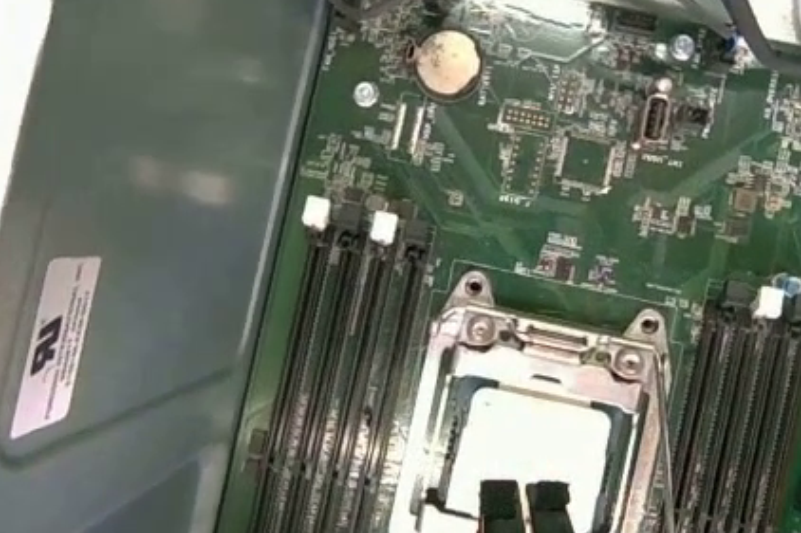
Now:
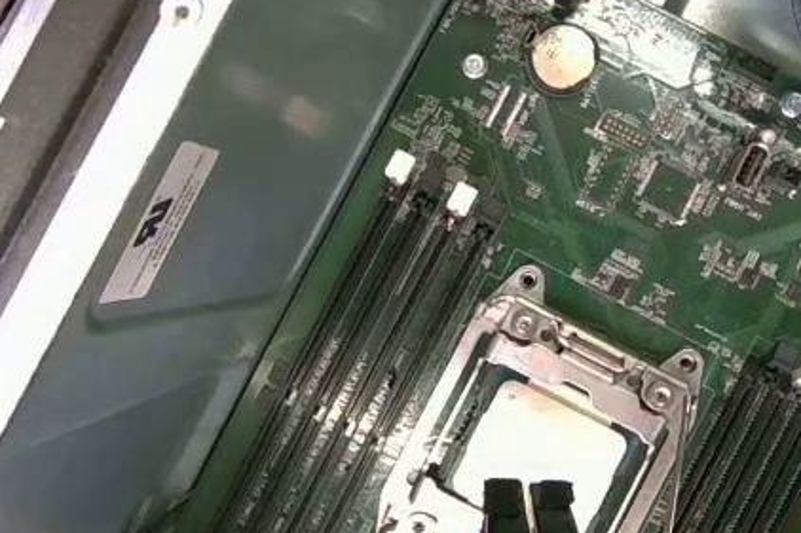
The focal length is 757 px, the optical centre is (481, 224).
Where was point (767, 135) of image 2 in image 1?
[663, 84]
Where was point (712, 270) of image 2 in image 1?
[649, 227]
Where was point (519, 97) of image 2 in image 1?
[417, 112]
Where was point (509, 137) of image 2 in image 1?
[418, 153]
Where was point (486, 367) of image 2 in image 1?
[455, 381]
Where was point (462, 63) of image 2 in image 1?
[353, 94]
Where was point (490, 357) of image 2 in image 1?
[456, 371]
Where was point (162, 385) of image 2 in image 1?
[127, 492]
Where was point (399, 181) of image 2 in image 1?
[320, 226]
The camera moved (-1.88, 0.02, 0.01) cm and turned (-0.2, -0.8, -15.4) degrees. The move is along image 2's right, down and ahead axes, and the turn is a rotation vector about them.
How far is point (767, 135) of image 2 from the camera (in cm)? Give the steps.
In image 1: (663, 84)
Lens distortion: small
With the camera's turn undone = (663, 84) rotated by (0.2, 0.8, 15.4) degrees = (705, 136)
Parallax in x = 705 − 767 = -62 px
Pixels from centre = 705 − 481 = 224 px
Depth = (focal length × move right − pixels from centre × move ahead) / parallax = (757 × (-1.88) − 224 × 0.01) / (-62) = (-1423.16 − 2.24) / (-62) = -1425.4 / (-62) = 23.0 cm
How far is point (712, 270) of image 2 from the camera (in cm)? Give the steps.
In image 1: (649, 227)
Lens distortion: small
With the camera's turn undone = (649, 227) rotated by (0.2, 0.8, 15.4) degrees = (653, 270)
Parallax in x = 653 − 712 = -59 px
Pixels from centre = 653 − 481 = 172 px
Depth = (focal length × move right − pixels from centre × move ahead) / parallax = (757 × (-1.88) − 172 × 0.01) / (-59) = (-1423.16 − 1.72) / (-59) = -1424.88 / (-59) = 24.2 cm
